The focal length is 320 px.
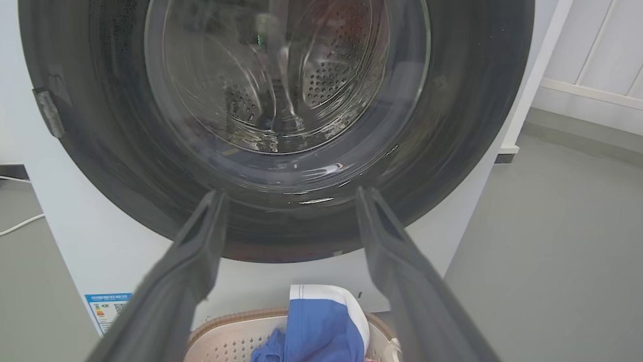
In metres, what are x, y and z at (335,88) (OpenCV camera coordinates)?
(0.017, -0.119, 0.410)

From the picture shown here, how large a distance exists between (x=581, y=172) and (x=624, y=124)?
1.732 ft

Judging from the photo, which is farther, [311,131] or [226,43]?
[311,131]

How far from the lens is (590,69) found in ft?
4.808

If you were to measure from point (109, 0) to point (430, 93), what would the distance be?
33.1 cm

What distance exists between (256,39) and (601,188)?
4.383ft

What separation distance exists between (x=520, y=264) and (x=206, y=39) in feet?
2.815

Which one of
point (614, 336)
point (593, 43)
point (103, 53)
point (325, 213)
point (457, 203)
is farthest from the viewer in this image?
point (593, 43)

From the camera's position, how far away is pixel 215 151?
1.332 feet

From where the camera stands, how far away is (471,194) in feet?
1.621

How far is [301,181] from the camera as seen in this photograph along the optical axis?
43.1 centimetres

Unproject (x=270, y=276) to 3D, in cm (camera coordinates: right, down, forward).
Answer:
(-8.1, 15.0, 50.4)

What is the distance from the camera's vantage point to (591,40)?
1412mm

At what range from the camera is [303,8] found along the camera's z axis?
0.343m

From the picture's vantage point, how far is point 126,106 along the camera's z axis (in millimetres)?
320

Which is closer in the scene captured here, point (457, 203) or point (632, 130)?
point (457, 203)

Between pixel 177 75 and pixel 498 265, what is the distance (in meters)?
0.816

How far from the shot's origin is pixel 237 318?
0.452 metres

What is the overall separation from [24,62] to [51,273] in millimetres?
569

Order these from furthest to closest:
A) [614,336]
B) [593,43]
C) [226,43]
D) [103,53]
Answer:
[593,43]
[614,336]
[226,43]
[103,53]

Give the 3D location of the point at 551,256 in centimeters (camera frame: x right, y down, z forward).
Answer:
(59.1, 19.4, 84.5)

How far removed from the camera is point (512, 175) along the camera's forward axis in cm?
119.1
